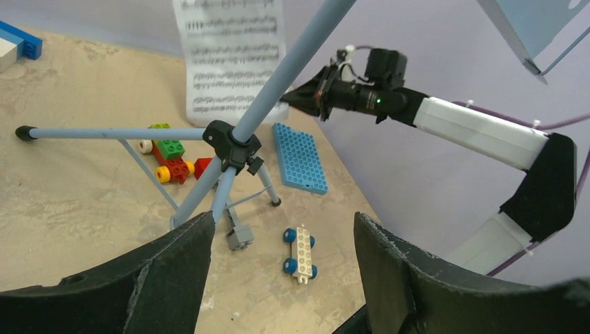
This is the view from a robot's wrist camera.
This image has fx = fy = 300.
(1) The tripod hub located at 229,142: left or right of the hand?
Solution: Left
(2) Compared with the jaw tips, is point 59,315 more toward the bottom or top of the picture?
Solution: Bottom
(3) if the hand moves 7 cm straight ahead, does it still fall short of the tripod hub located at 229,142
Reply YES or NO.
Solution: YES
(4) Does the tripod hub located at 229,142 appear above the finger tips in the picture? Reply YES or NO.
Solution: YES
